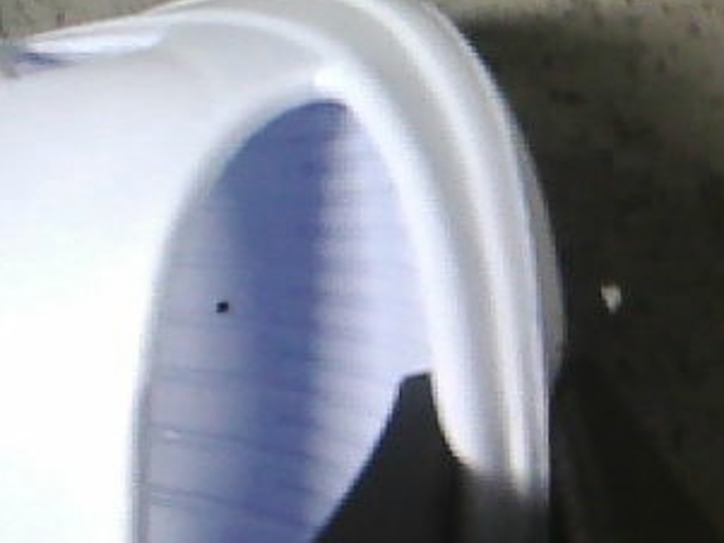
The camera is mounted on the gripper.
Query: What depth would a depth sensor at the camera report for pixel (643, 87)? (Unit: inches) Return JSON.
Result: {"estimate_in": 7.3}
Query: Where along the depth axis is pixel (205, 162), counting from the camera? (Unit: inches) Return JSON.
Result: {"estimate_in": 4.9}
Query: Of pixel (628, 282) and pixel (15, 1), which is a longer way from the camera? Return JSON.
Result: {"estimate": "pixel (15, 1)"}
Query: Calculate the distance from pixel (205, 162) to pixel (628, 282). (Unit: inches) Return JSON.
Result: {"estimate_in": 3.2}
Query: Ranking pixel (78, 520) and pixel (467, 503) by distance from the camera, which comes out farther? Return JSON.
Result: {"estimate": "pixel (78, 520)"}
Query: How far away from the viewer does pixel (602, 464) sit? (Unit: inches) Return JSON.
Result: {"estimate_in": 3.6}
